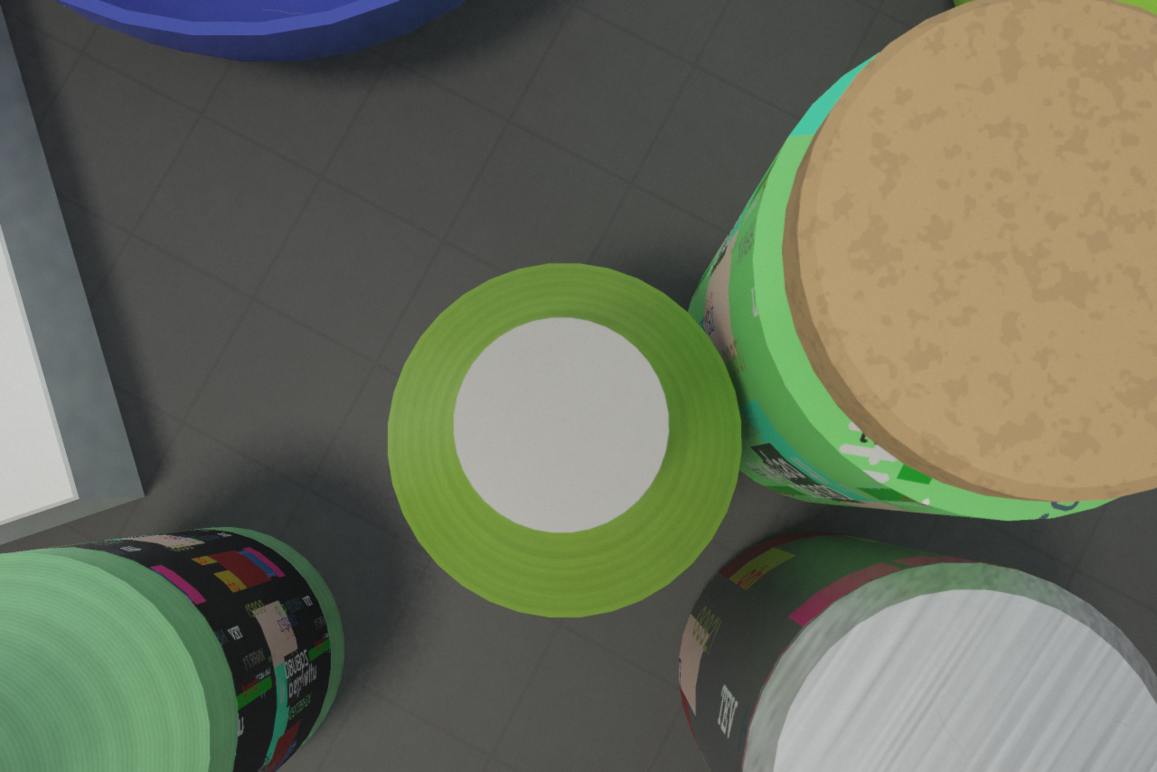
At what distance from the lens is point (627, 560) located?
0.165m

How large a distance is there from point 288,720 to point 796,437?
128 millimetres

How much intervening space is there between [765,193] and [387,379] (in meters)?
0.143

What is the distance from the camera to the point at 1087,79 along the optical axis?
0.472 feet

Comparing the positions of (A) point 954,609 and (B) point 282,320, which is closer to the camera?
(A) point 954,609

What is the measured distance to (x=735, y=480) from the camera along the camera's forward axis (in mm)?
177

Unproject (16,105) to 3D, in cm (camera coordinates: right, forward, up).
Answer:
(-15.5, 27.3, 7.8)

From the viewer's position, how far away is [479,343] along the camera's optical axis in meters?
0.164

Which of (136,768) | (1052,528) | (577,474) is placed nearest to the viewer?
(577,474)

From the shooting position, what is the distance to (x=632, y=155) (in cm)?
28.1

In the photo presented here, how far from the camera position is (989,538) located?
271mm

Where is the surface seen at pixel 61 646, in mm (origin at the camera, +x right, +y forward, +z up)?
(-83, 158, -42)

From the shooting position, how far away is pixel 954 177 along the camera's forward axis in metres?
0.142

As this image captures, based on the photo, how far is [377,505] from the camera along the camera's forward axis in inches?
10.68

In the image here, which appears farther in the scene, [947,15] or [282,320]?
[282,320]

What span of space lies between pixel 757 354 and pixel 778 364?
11 millimetres

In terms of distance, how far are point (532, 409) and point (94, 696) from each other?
0.283ft
